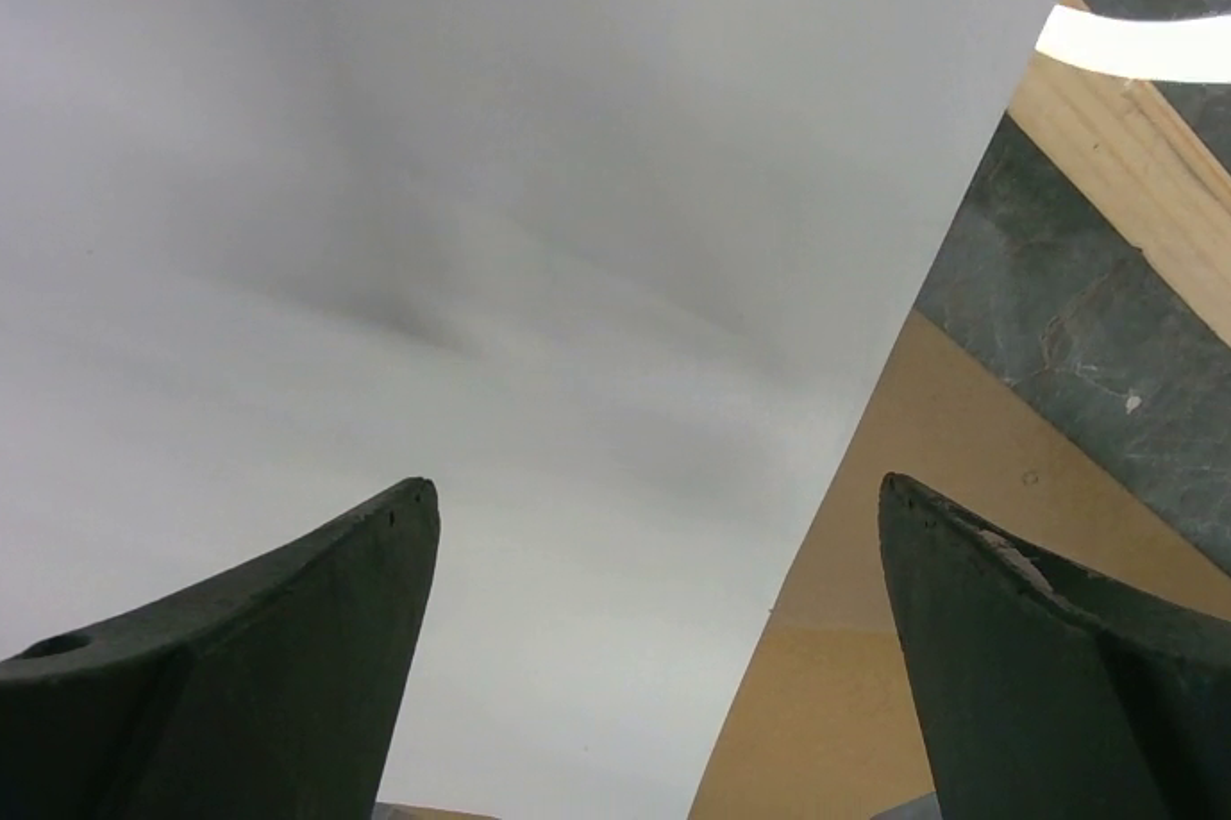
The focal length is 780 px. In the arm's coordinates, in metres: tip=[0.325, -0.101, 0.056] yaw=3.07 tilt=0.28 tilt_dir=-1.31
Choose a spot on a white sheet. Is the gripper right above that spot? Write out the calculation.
White sheet: at (360, 222)
Where the gripper would land: (672, 361)
Gap right in the image ≈ -0.068 m
Gap up in the image ≈ 0.035 m
Image right, in the arm's axes = (cos(yaw), sin(yaw)) = (cos(3.07), sin(3.07)) = (-0.997, 0.072)
Image up, in the arm's axes = (-sin(yaw), cos(yaw)) = (-0.072, -0.997)
Move = gap right * image right + gap up * image up = -0.068 * (-0.997, 0.072) + 0.035 * (-0.072, -0.997) = (0.065, -0.040) m
New position = tip + move = (0.325, -0.101) + (0.065, -0.040) = (0.390, -0.141) m
Length of the move = sqrt(0.065^2 + (-0.040)^2) = 0.076 m
Lined up (within 0.02 m)? 0.076 >= 0.02, so no
